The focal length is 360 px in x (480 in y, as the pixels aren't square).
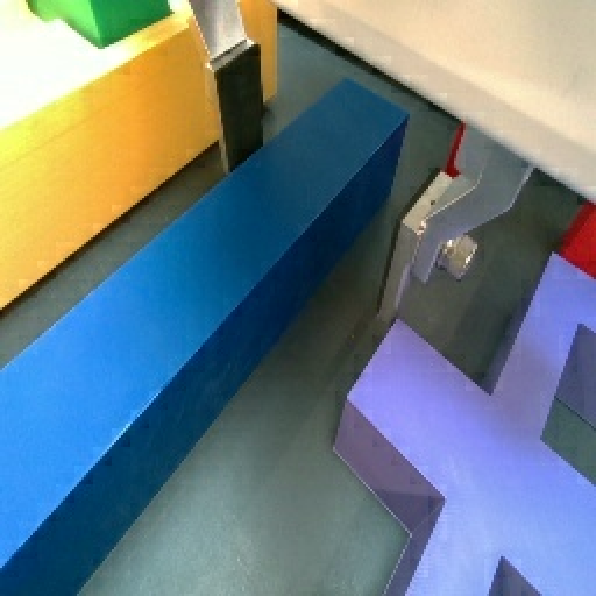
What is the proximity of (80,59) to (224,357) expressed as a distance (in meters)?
0.112

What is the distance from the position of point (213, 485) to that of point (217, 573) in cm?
2.0

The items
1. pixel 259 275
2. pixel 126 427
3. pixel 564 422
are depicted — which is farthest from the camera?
pixel 564 422

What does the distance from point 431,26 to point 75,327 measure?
4.21 inches

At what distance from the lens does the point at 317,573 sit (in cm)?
11.2

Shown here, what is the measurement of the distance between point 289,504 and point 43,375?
80 millimetres

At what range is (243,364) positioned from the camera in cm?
13.5

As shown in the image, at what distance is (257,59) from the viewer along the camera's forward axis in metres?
0.147

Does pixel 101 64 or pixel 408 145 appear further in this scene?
pixel 408 145

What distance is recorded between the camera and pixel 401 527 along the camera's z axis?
119 millimetres

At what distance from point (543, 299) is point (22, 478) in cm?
16.4

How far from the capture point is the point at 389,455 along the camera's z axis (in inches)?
4.14

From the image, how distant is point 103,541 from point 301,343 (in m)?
0.085

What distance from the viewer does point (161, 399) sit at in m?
0.100

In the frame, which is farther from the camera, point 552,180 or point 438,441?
point 552,180

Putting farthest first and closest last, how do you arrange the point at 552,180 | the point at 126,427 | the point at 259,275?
1. the point at 552,180
2. the point at 259,275
3. the point at 126,427

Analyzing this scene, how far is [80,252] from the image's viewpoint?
0.553 feet

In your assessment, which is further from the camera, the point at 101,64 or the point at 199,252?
the point at 101,64

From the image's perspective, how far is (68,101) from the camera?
0.447 ft

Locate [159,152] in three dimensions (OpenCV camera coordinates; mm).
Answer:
(-65, -54, 179)

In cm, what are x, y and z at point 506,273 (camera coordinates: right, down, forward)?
(10.5, -0.9, 17.6)

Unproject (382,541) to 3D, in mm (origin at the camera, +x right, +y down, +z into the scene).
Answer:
(30, 59, 117)

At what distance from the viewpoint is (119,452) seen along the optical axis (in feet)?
0.311
